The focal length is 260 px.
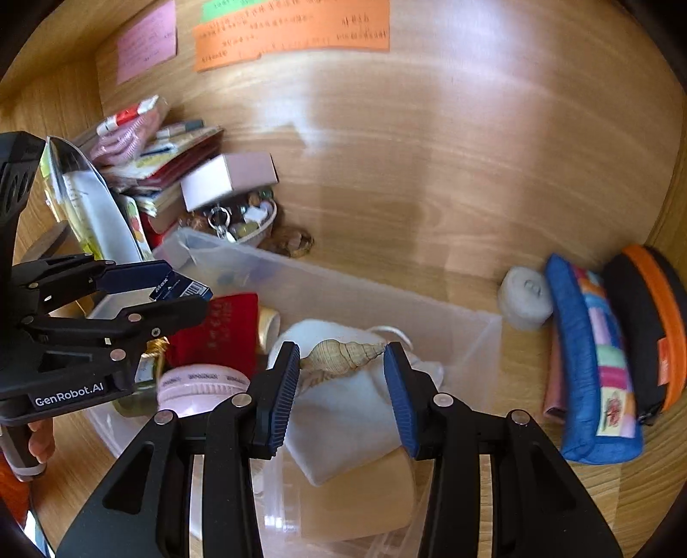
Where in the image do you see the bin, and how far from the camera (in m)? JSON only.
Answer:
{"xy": [430, 309], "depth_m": 0.147}

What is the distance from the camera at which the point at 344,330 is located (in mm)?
150

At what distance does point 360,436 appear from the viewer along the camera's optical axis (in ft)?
0.335

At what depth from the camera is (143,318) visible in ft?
0.329

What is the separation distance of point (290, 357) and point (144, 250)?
0.796 ft

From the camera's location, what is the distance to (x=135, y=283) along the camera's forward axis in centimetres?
14.1

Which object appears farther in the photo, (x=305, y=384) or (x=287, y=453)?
(x=305, y=384)

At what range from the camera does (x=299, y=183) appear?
0.866 ft

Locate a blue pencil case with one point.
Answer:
(593, 361)

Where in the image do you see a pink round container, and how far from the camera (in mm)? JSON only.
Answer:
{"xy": [200, 386], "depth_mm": 117}

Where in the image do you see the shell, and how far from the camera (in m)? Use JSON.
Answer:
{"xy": [344, 354], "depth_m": 0.122}

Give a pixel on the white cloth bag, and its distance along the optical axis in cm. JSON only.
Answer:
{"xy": [344, 412], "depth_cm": 11.0}

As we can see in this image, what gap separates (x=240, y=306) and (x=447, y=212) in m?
0.202

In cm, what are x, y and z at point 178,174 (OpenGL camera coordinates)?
(-16.0, 11.0, -21.2)

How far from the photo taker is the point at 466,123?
172mm

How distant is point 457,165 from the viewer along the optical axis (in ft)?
0.655

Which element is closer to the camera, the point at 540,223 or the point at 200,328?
the point at 200,328

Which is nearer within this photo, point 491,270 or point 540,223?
point 540,223

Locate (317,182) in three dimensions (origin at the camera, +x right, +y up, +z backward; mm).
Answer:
(-23, 105, -257)

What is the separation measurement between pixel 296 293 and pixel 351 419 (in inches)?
4.06

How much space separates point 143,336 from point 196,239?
12.7 centimetres

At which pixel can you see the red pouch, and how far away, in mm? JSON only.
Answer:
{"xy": [219, 331], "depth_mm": 167}

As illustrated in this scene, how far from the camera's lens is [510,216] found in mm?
209
